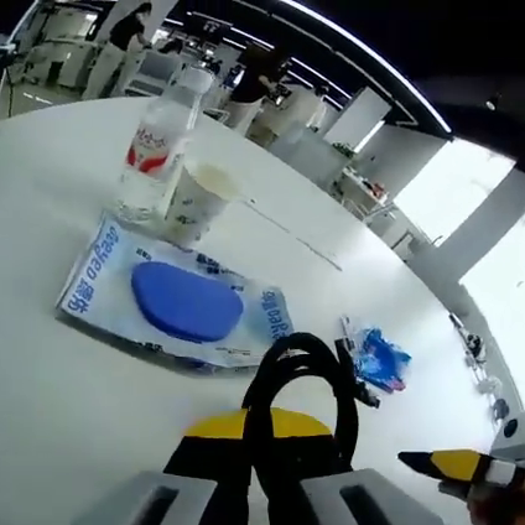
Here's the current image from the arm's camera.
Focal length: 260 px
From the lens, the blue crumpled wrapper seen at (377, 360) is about 36.7 cm away.
